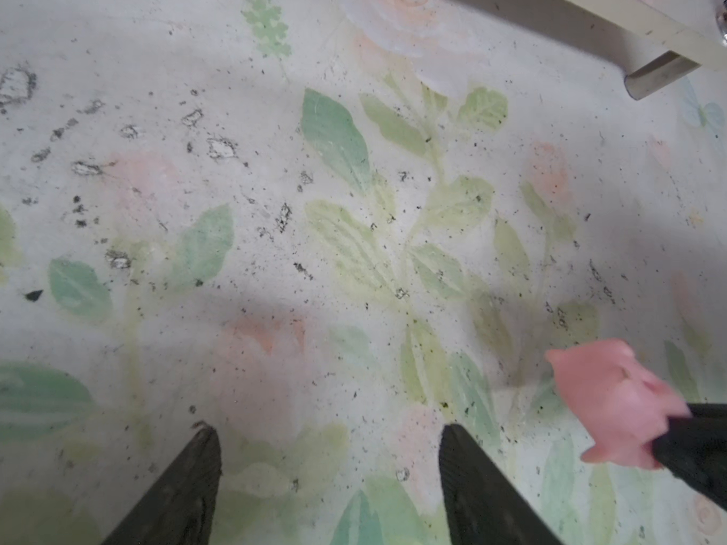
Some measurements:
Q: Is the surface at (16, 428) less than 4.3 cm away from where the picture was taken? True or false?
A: False.
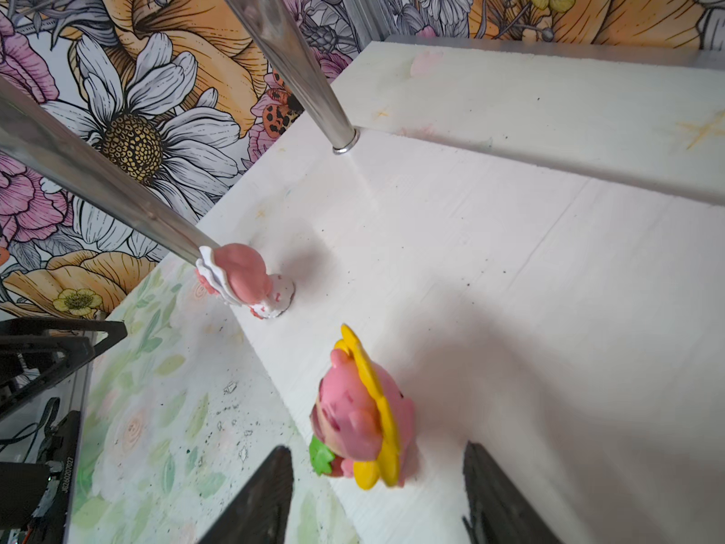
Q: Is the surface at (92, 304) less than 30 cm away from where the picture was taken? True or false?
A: False.
